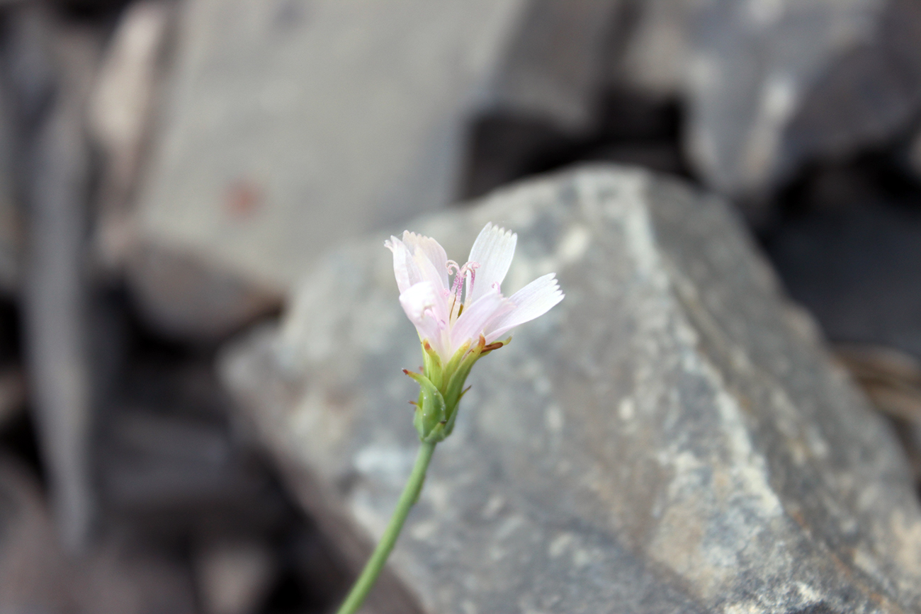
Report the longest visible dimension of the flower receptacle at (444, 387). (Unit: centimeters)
I'd say 1.1 centimeters.
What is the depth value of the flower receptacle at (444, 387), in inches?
4.1 inches, roughly.
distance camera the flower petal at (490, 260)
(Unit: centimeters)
Roughly 10.6 centimeters.
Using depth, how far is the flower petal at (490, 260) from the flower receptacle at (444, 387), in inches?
0.5 inches
